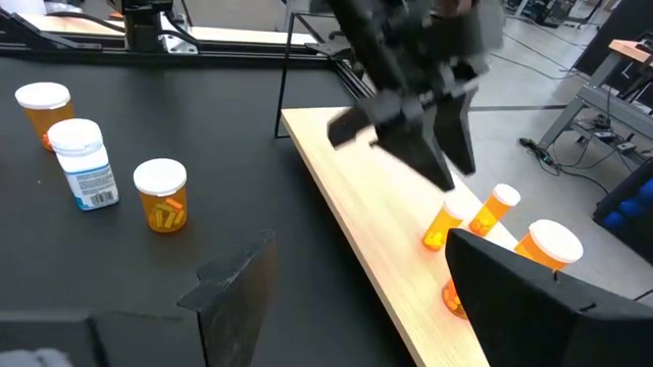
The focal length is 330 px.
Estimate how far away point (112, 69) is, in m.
0.532
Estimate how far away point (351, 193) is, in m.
0.383
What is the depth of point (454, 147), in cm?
30.6
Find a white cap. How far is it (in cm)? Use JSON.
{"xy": [159, 173], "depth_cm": 31.1}
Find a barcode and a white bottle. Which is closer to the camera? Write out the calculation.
Barcode: pixel (100, 198), depth ≈ 33.7 cm
White bottle: pixel (73, 134), depth ≈ 30.0 cm
Depths: 30.0 < 33.7
Closer: white bottle
